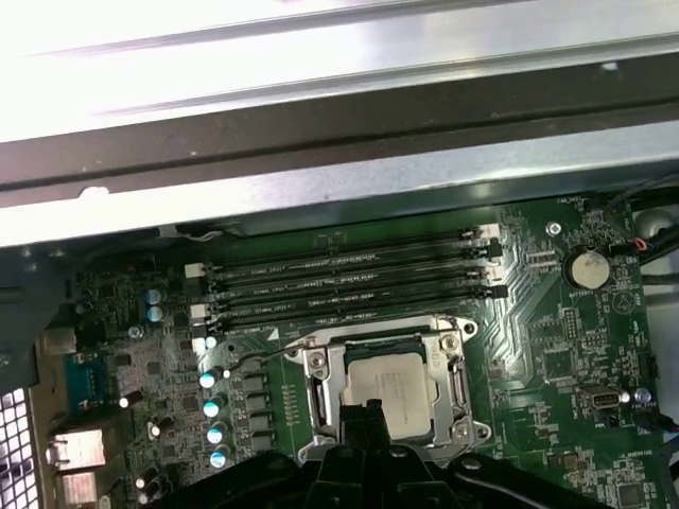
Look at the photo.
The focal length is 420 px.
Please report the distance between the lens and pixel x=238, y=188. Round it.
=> It's roughly 3 in from the lens.
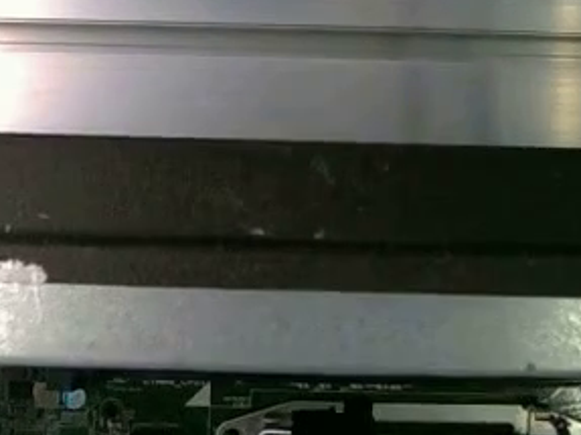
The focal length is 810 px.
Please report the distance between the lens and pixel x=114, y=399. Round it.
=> It's roughly 8 in from the lens.
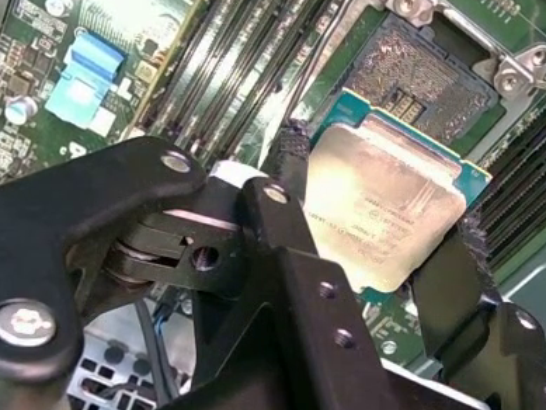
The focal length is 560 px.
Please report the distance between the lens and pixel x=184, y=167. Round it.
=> It's roughly 4 in from the lens.
